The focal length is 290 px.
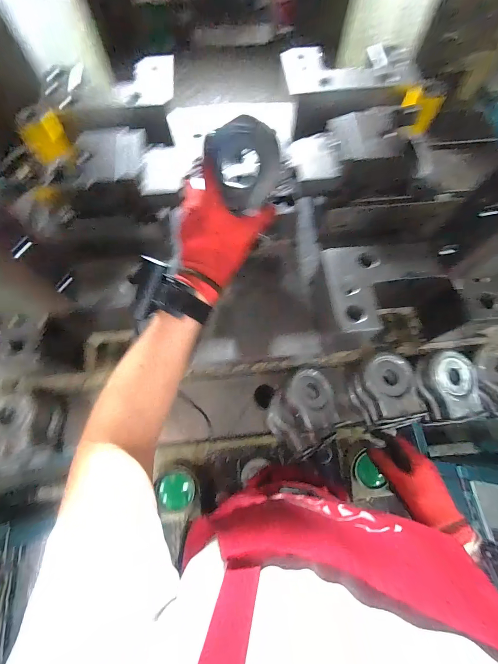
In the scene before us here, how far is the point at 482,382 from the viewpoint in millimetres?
524

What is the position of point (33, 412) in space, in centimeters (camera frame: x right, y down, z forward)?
(-36.9, 13.9, 49.9)

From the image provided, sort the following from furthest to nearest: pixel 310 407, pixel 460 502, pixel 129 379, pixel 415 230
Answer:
pixel 460 502 > pixel 310 407 > pixel 415 230 > pixel 129 379

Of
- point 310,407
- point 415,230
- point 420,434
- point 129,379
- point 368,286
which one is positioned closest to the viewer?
point 129,379

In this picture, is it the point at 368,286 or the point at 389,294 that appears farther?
the point at 389,294

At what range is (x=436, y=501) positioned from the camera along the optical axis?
354 millimetres

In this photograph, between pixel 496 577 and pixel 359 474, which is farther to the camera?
pixel 359 474

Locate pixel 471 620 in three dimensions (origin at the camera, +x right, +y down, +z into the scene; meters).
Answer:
(0.150, 0.195, 0.196)

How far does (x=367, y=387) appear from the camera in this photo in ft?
1.70

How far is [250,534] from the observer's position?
23.1 cm

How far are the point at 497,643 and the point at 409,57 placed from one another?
82.5 centimetres

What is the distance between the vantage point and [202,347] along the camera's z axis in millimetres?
502

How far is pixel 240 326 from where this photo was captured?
1.680 ft

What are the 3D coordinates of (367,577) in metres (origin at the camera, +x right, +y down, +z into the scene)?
(0.080, 0.166, 0.197)

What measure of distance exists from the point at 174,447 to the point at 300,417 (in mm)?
246

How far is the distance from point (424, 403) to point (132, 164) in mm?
633

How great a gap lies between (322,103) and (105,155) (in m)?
0.42

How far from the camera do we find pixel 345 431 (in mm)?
570

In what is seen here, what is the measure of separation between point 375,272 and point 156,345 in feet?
1.04

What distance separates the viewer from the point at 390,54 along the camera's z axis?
579mm

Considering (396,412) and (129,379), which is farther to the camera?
(396,412)

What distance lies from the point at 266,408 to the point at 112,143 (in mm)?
515

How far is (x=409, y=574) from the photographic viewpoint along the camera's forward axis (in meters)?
0.22
